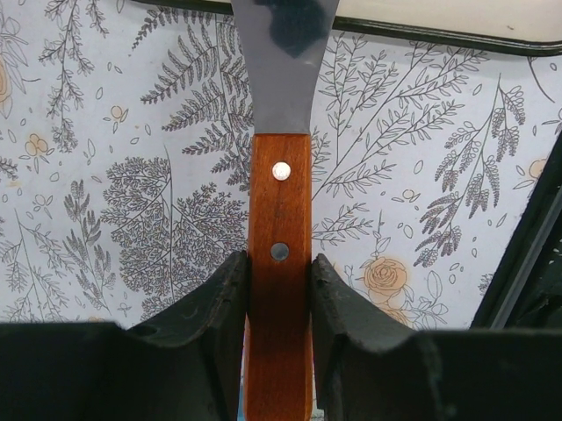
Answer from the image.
Prompt: What depth does the camera see the metal scraper at (278, 202) at?
Response: approx. 5.1 inches

Prompt: Need depth of pixel (73, 77) from the camera.
Response: approx. 8.8 inches

Prompt: What's the range from the camera to pixel (374, 61)?
Response: approx. 7.5 inches

Prompt: At what distance from the camera does pixel (437, 274) appear?
Response: approx. 9.1 inches

Prompt: What depth does the camera see pixel (245, 167) at?
Response: approx. 8.9 inches

Prompt: Can you measure pixel (183, 314) to pixel (437, 274)?
Response: approx. 7.4 inches

Prompt: What's the range from the camera to pixel (306, 288)?
Response: approx. 5.2 inches

Prompt: Let me know the depth of pixel (183, 314).
Response: approx. 3.3 inches

